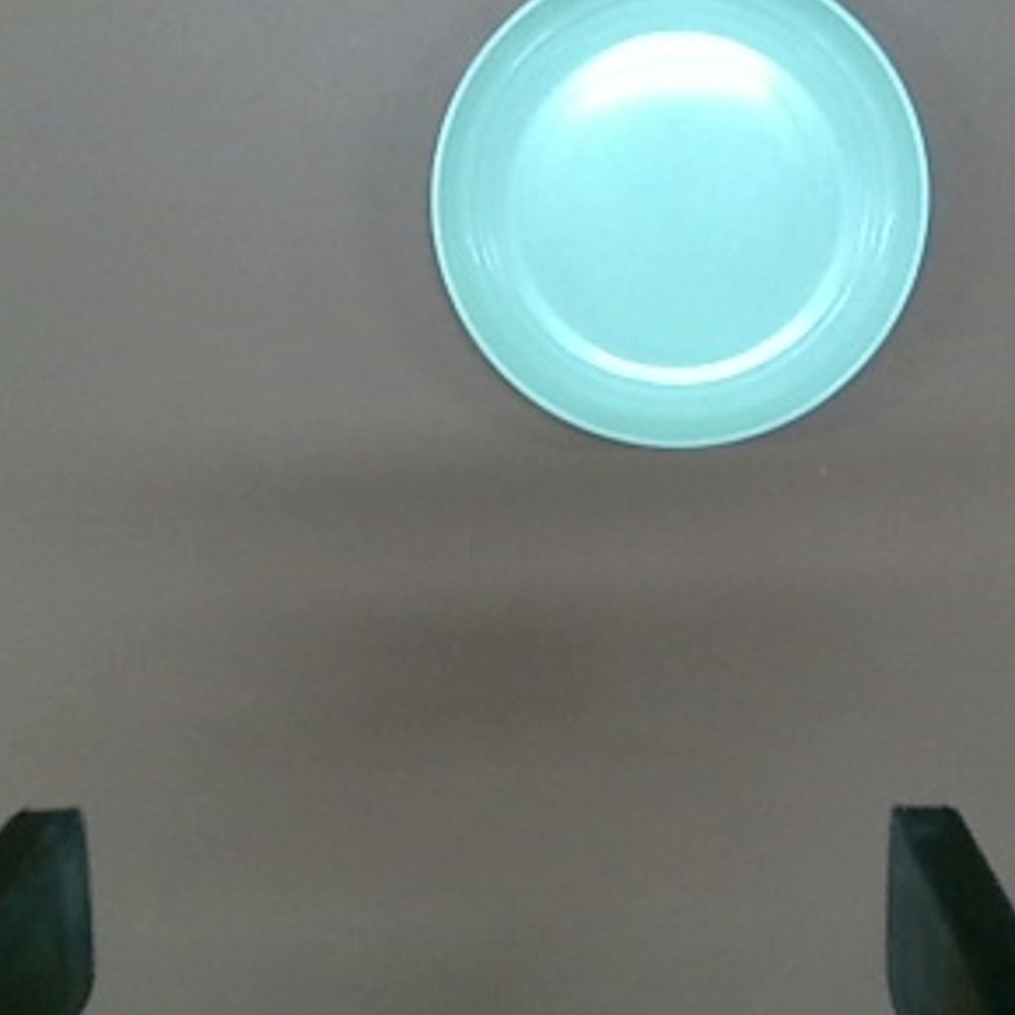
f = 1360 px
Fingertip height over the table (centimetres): 41.2
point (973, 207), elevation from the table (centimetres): 0.0
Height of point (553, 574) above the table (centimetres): 0.0
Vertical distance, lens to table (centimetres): 56.7
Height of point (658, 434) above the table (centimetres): 2.5
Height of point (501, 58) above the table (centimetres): 1.9
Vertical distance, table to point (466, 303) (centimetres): 2.4
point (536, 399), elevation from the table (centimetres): 2.6
